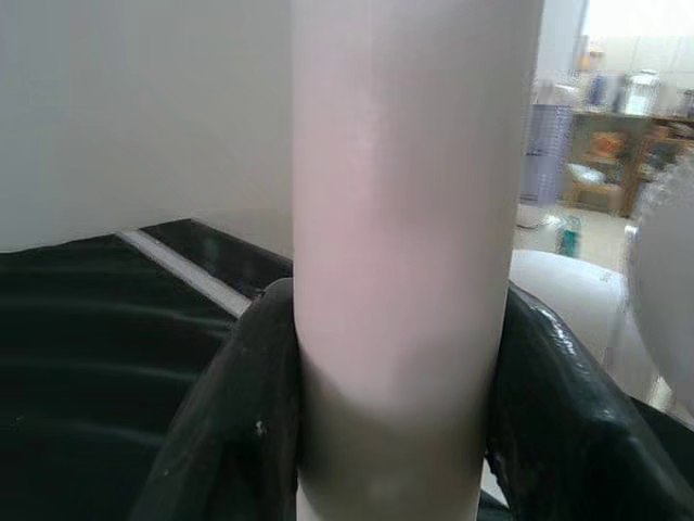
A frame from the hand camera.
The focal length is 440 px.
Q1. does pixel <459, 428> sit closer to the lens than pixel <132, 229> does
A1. yes

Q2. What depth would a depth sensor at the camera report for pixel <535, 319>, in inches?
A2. 2.7 in

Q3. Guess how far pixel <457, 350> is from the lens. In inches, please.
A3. 2.4 in

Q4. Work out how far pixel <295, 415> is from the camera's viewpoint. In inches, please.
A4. 2.6 in

